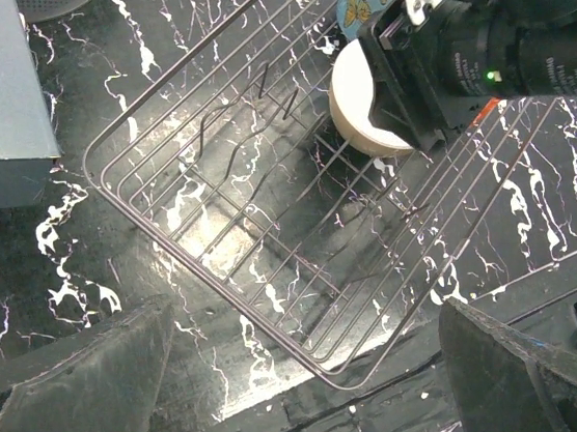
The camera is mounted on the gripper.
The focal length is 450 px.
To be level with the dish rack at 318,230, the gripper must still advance 22.3 centimetres.
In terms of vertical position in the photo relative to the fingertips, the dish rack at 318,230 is further up.
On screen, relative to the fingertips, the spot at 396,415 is lower.
